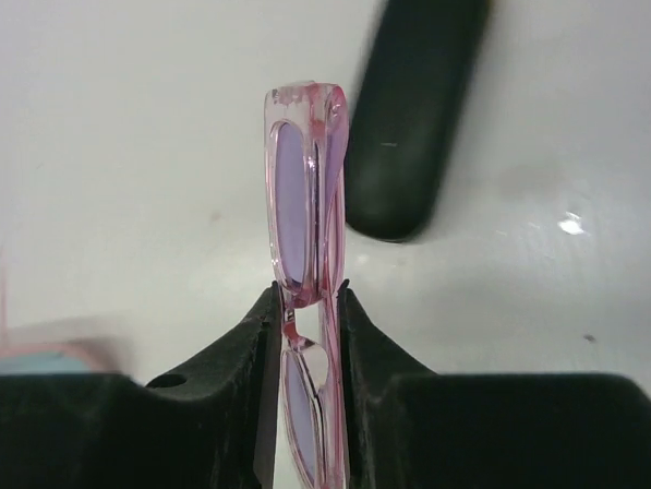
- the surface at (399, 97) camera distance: 22.2 cm
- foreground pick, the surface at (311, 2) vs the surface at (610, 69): the surface at (610, 69)
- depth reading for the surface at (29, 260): 37.7 cm
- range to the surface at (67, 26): 37.4 cm
